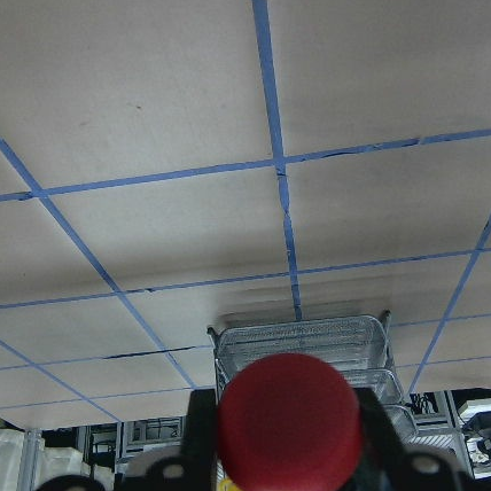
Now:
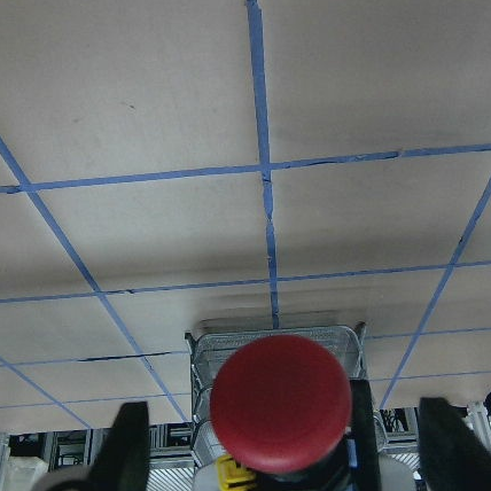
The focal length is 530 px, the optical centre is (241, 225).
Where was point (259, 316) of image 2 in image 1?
[281, 308]
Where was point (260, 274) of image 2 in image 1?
[280, 268]
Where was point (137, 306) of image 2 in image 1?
[157, 304]
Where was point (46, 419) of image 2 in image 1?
[76, 414]
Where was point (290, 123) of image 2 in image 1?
[303, 115]
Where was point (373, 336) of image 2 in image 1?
[399, 324]
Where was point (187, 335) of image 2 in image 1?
[209, 330]
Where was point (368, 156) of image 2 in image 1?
[386, 145]
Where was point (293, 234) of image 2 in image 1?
[311, 227]
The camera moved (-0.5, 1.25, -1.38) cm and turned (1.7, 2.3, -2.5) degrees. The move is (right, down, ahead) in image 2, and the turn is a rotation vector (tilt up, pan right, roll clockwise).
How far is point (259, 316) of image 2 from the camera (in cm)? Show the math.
In image 1: (281, 308)
Lens distortion: small
Without the rotation = (281, 308) rotated by (-1.7, -2.3, 2.5) degrees = (256, 325)
Disparity in y = 325 - 316 = 9 px, too small to triangulate
Depth ≈ 82.0 cm
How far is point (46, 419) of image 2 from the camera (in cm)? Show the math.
In image 1: (76, 414)
Lens distortion: small
Without the rotation = (76, 414) rotated by (-1.7, -2.3, 2.5) degrees = (42, 427)
Disparity in y = 427 - 419 = 8 px, too small to triangulate
Depth ≈ 124.3 cm
